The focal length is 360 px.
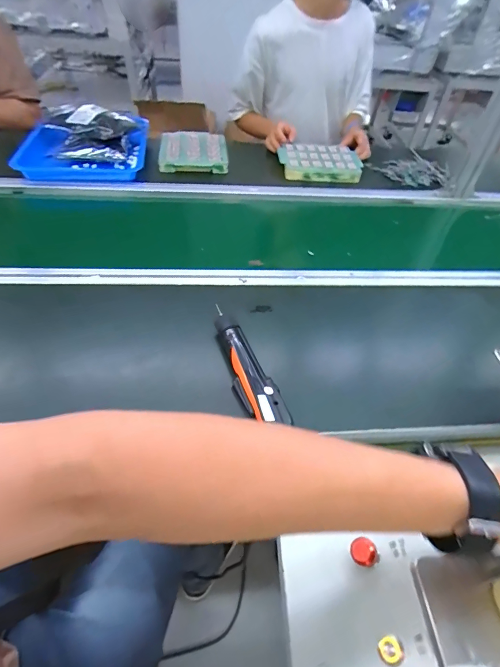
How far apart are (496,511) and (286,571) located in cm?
26.6

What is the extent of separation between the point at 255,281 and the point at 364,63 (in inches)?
38.18

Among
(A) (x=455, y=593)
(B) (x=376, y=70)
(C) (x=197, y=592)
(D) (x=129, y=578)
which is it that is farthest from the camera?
(B) (x=376, y=70)

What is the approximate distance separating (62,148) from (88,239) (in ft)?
0.789

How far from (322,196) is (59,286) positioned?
0.679 metres

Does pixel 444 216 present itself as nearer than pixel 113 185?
No

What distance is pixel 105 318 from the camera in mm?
682

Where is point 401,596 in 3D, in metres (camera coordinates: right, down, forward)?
(0.135, 0.234, 0.322)

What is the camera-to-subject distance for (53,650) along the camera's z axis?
0.414m

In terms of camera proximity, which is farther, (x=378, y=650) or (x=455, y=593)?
(x=378, y=650)

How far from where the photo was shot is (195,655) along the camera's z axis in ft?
2.888

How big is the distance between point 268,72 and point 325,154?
35.5cm

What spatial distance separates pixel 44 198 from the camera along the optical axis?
884 mm

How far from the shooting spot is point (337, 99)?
1183 mm

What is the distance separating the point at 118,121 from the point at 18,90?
424 mm

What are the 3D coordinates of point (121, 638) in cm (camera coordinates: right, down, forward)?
(-15.8, 37.4, 44.3)

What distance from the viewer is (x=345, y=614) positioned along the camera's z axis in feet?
1.096

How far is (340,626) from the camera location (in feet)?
1.085

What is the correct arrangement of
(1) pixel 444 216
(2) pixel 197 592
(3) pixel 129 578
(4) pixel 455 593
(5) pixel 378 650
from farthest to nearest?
(1) pixel 444 216 > (2) pixel 197 592 > (3) pixel 129 578 > (5) pixel 378 650 > (4) pixel 455 593

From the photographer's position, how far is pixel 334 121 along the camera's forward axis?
1.260m

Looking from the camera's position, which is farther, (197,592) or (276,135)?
(276,135)

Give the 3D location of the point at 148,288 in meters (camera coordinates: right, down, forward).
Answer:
(-0.186, -0.083, 0.660)

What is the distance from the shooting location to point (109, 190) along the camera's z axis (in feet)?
2.846
